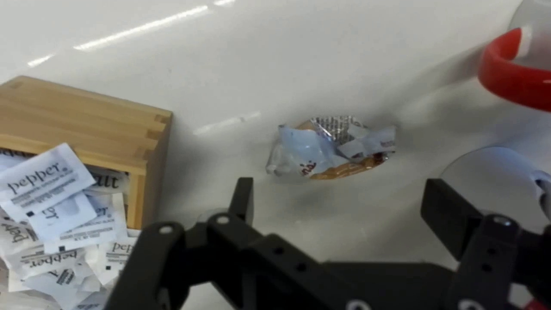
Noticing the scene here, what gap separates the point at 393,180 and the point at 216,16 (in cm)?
18.1

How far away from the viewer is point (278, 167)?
0.240 meters

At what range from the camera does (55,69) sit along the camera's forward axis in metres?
0.197

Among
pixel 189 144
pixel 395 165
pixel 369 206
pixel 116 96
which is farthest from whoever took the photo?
pixel 369 206

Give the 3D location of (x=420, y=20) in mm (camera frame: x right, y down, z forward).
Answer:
(87, -83, 193)

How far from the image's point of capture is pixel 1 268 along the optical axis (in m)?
0.186

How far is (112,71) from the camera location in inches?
7.84

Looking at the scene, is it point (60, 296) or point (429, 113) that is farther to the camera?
point (429, 113)

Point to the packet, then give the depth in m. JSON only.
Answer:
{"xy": [47, 179], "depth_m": 0.154}

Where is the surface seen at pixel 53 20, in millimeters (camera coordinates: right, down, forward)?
(-129, -78, 182)

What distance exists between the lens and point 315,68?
20.5 cm

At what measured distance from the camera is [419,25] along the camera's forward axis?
7.64 inches

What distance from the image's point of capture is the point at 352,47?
20.0cm

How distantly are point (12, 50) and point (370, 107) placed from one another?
0.228m

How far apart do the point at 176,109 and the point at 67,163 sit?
3.04 inches

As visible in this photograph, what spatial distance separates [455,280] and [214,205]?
0.688ft

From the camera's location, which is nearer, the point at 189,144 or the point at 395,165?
the point at 189,144

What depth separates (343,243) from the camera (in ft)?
0.976
